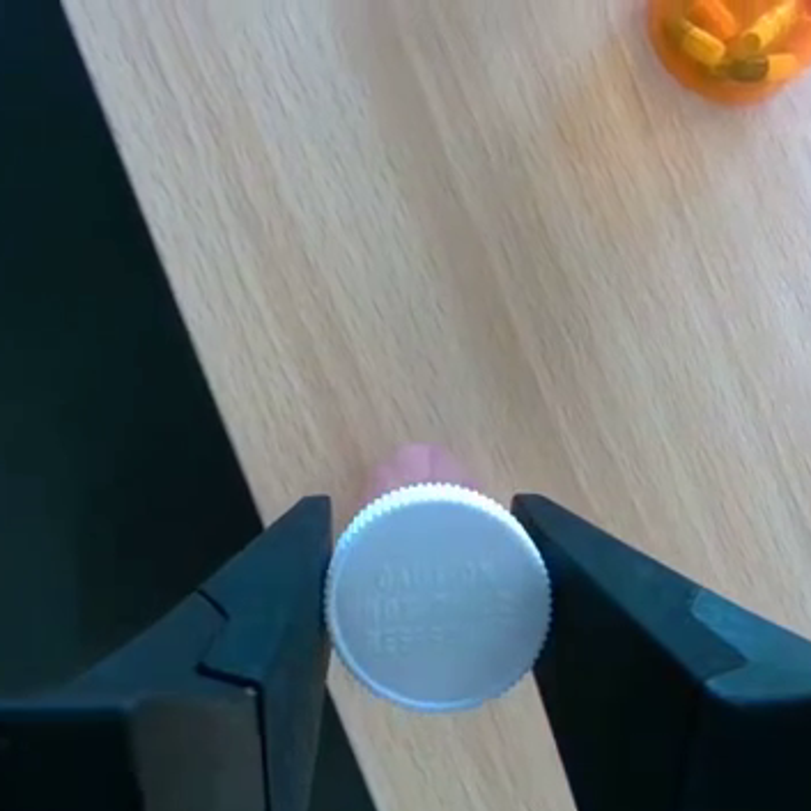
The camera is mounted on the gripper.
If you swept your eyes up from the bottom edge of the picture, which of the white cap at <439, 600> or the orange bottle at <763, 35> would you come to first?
the white cap
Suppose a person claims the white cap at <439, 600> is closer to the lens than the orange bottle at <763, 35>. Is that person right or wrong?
right
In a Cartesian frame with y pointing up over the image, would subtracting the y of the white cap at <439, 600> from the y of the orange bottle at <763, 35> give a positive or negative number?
positive
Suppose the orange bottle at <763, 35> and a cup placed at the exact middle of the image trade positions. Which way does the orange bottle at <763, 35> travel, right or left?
left
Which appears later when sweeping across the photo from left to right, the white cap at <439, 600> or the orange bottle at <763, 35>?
the orange bottle
